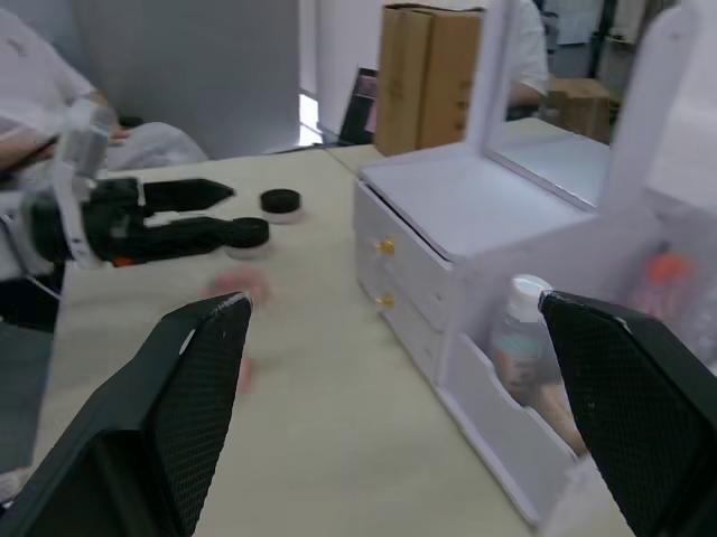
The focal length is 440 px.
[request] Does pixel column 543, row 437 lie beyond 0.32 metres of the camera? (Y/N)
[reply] N
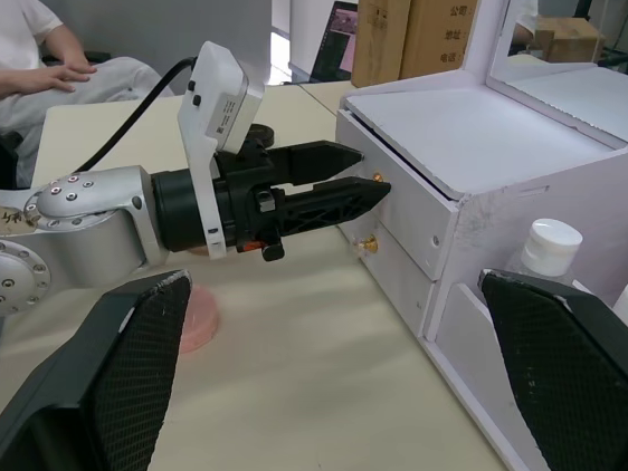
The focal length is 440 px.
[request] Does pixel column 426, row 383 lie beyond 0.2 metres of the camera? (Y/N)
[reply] Y
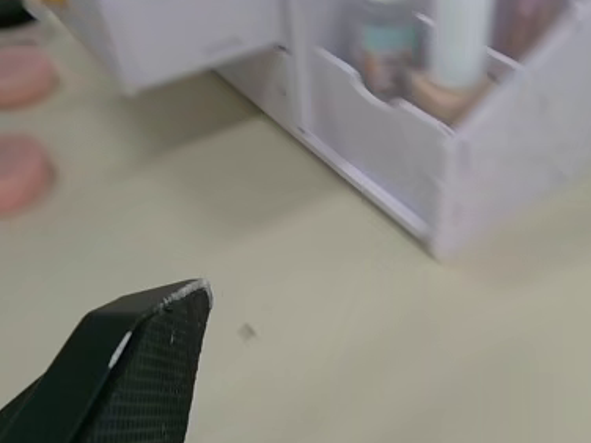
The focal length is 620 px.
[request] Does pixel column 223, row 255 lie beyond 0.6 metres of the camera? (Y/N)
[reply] N
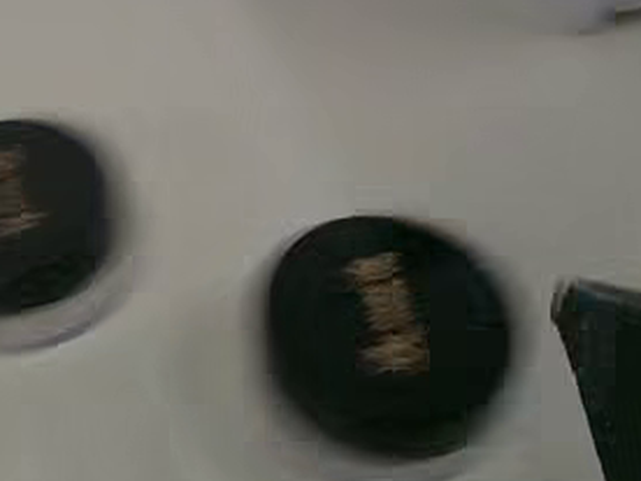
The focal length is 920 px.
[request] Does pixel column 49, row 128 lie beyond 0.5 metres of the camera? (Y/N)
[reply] N
